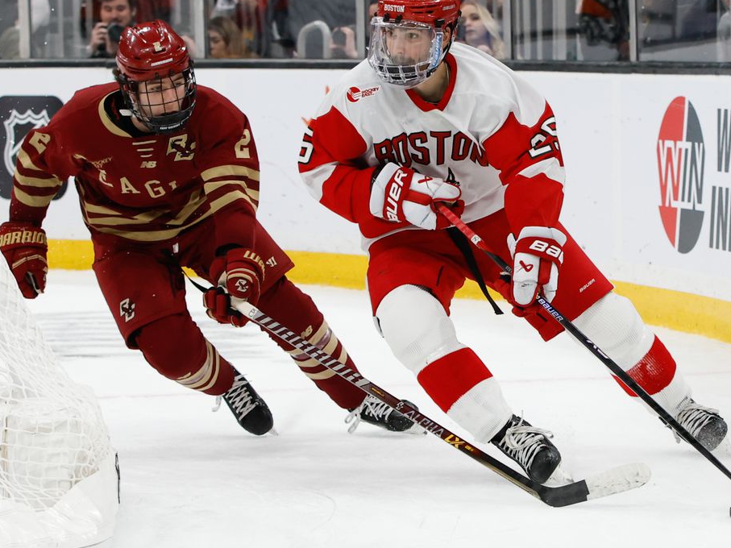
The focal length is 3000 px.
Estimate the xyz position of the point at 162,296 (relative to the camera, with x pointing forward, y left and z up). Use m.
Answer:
(6.83, 0.46, -0.05)

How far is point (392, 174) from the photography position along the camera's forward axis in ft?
20.7

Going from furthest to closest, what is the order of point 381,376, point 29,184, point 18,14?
point 18,14 > point 381,376 > point 29,184

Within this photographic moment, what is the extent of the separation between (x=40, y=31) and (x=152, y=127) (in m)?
7.47

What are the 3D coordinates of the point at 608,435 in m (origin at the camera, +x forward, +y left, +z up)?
(7.24, -0.59, -0.39)

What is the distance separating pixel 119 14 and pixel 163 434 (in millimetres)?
6652

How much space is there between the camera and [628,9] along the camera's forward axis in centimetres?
1102

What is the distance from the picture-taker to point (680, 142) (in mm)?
9809

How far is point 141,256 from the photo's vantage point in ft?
23.2

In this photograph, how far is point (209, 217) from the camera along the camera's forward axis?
727cm

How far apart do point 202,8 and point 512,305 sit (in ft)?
24.2

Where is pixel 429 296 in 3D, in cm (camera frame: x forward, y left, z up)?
(639, -14, -5)

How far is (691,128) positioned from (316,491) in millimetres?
3702

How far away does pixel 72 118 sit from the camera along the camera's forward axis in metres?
6.73

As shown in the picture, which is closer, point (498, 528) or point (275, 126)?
point (498, 528)

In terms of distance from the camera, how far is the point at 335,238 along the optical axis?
12335 mm

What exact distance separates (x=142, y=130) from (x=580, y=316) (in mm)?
1073

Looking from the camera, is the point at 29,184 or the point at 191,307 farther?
the point at 191,307

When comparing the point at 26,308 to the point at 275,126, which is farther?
the point at 275,126

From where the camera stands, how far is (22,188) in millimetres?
6841

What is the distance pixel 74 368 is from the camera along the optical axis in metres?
9.32

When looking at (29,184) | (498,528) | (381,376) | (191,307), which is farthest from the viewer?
(191,307)

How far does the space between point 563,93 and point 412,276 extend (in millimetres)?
4544
